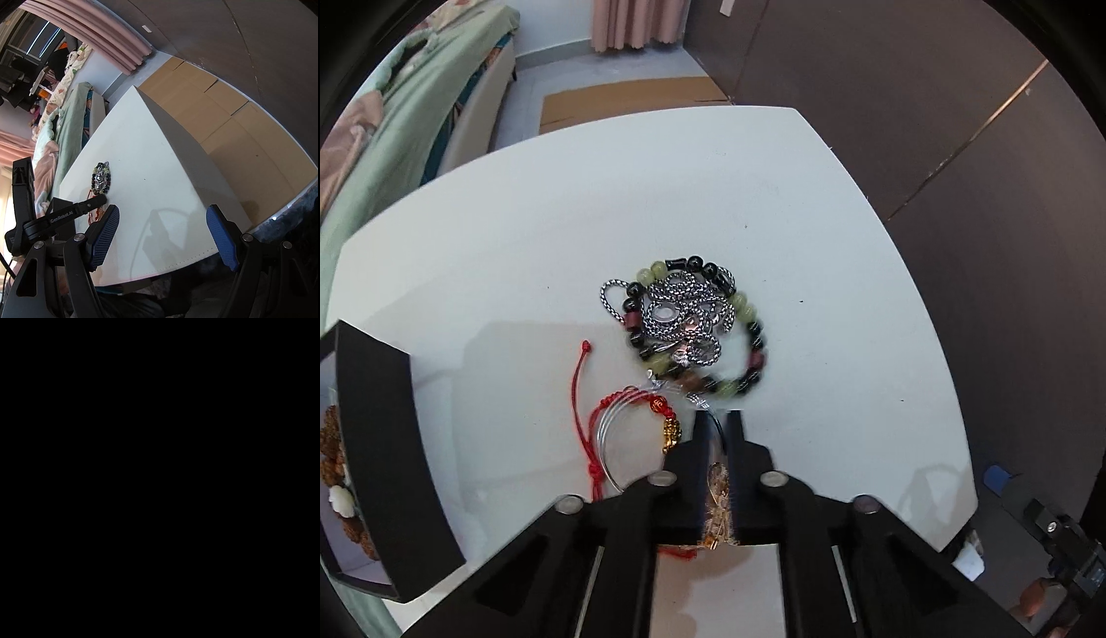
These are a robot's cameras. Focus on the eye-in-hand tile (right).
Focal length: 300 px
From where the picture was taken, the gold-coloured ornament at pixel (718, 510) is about 10.7 cm away.
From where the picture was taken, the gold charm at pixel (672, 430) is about 12.1 cm away.
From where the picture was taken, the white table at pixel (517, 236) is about 13.1 cm away.
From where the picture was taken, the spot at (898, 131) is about 38.9 cm away.
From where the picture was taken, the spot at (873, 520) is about 5.6 cm away.
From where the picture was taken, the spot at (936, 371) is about 15.5 cm away.
